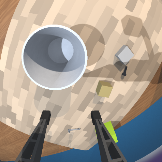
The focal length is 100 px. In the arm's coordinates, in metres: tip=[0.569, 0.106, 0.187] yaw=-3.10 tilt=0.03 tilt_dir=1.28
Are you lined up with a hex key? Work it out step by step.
Hex key: pixel (73, 129)
Going straight down, the gripper lands at: (71, 77)
Error right in the picture ≈ 0.008 m
Error up in the picture ≈ -0.190 m
Picture right, in the arm's axes = (cos(yaw), sin(yaw)) = (cos(-3.10), sin(-3.10)) = (-0.999, -0.042)
Picture up, in the arm's axes = (-sin(yaw), cos(yaw)) = (0.042, -0.999)
Move = error right × picture right + error up × picture up = 0.008 × (-0.999, -0.042) + (-0.190) × (0.042, -0.999) = (-0.016, 0.189) m
New position = tip + move = (0.569, 0.106) + (-0.016, 0.189) = (0.553, 0.295) m
Distance to move = √((-0.016)² + 0.189²) = 0.190 m
Lined up (within 0.02 m)? 0.190 ≥ 0.02, so no
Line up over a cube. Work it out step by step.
Cube: pixel (104, 89)
Going straight down, the gripper lands at: (71, 77)
Error right in the picture ≈ 0.076 m
Error up in the picture ≈ -0.015 m
Picture right, in the arm's axes = (cos(yaw), sin(yaw)) = (cos(-3.10), sin(-3.10)) = (-0.999, -0.042)
Picture up, in the arm's axes = (-sin(yaw), cos(yaw)) = (0.042, -0.999)
Move = error right × picture right + error up × picture up = 0.076 × (-0.999, -0.042) + (-0.015) × (0.042, -0.999) = (-0.077, 0.012) m
New position = tip + move = (0.569, 0.106) + (-0.077, 0.012) = (0.492, 0.118) m
Distance to move = √((-0.077)² + 0.012²) = 0.078 m
Lined up to begin with (within 0.02 m)? 0.078 ≥ 0.02, so no
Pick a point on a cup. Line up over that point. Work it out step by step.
Cup: pixel (54, 57)
Going straight down, the gripper lands at: (71, 77)
Error right in the picture ≈ -0.039 m
Error up in the picture ≈ 0.051 m
Picture right, in the arm's axes = (cos(yaw), sin(yaw)) = (cos(-3.10), sin(-3.10)) = (-0.999, -0.042)
Picture up, in the arm's axes = (-sin(yaw), cos(yaw)) = (0.042, -0.999)
Move = error right × picture right + error up × picture up = -0.039 × (-0.999, -0.042) + 0.051 × (0.042, -0.999) = (0.041, -0.049) m
New position = tip + move = (0.569, 0.106) + (0.041, -0.049) = (0.610, 0.057) m
Distance to move = √(0.041² + (-0.049)²) = 0.064 m
Lined up to begin with (within 0.02 m)? 0.064 ≥ 0.02, so no
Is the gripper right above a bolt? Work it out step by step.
Bolt: pixel (125, 71)
Going straight down, the gripper lands at: (71, 77)
Error right in the picture ≈ 0.135 m
Error up in the picture ≈ 0.021 m
Picture right, in the arm's axes = (cos(yaw), sin(yaw)) = (cos(-3.10), sin(-3.10)) = (-0.999, -0.042)
Picture up, in the arm's axes = (-sin(yaw), cos(yaw)) = (0.042, -0.999)
Move = error right × picture right + error up × picture up = 0.135 × (-0.999, -0.042) + 0.021 × (0.042, -0.999) = (-0.134, -0.027) m
New position = tip + move = (0.569, 0.106) + (-0.134, -0.027) = (0.435, 0.079) m
Distance to move = √((-0.134)² + (-0.027)²) = 0.137 m
Lined up (within 0.02 m)? 0.137 ≥ 0.02, so no
